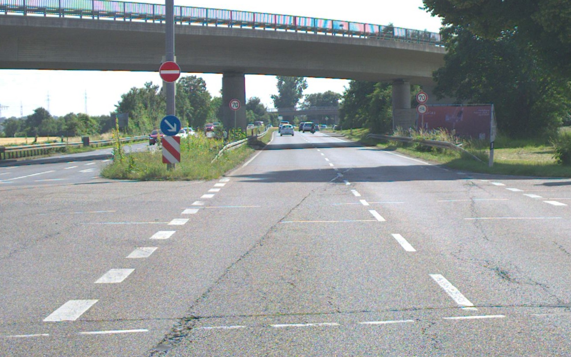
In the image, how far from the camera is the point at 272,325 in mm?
11590

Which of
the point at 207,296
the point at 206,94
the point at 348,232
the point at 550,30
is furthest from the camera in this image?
the point at 550,30

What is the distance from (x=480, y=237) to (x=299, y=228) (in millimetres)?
3055

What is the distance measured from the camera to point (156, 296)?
1362cm

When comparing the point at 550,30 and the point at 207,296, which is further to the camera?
the point at 550,30

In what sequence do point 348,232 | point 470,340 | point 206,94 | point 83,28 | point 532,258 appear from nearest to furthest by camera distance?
point 470,340 < point 532,258 < point 348,232 < point 206,94 < point 83,28

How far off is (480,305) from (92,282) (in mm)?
4073

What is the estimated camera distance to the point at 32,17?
71946mm

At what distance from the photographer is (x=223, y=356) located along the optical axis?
10.1 metres

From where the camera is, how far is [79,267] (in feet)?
53.8

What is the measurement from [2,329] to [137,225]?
11853mm

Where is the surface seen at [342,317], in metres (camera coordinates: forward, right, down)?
(12.09, 0.45, 1.09)

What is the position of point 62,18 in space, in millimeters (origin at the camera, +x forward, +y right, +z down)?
(73704, -10744, -7666)

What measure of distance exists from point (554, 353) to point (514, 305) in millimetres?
2436

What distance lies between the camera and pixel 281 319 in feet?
39.1

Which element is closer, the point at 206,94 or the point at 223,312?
the point at 223,312

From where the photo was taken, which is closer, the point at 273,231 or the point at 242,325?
the point at 242,325

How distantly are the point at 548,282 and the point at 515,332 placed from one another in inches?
149

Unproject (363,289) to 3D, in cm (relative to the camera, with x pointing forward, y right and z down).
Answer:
(1421, 72, 102)

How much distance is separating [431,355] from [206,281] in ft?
16.6

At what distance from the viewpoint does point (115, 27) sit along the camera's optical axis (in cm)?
7845

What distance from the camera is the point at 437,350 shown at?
33.8 ft

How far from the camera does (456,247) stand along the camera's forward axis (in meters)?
19.0
